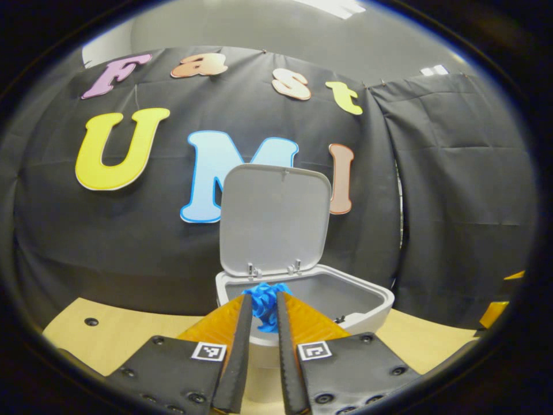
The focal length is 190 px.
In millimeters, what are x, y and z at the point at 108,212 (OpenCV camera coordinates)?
(-495, 13, 378)

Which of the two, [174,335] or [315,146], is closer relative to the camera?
[174,335]

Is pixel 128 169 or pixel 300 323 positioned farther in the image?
pixel 128 169

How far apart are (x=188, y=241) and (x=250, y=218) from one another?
303 mm

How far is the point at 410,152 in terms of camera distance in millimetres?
851

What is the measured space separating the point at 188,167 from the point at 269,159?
0.28 metres

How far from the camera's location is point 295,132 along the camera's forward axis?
2.278ft

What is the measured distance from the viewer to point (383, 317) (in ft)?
0.53

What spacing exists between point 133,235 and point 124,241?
0.04m

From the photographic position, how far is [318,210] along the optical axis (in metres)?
0.36

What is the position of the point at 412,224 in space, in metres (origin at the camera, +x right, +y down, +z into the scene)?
(0.750, 0.096, 0.805)

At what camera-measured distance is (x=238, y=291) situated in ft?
0.93

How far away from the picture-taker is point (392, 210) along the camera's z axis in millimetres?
864

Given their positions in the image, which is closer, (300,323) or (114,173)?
(300,323)

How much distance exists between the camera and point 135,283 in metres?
0.41

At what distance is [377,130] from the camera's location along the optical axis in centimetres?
88.7

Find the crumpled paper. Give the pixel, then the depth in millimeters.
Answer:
(264,304), 130 millimeters

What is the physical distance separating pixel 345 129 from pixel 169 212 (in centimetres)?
88.1
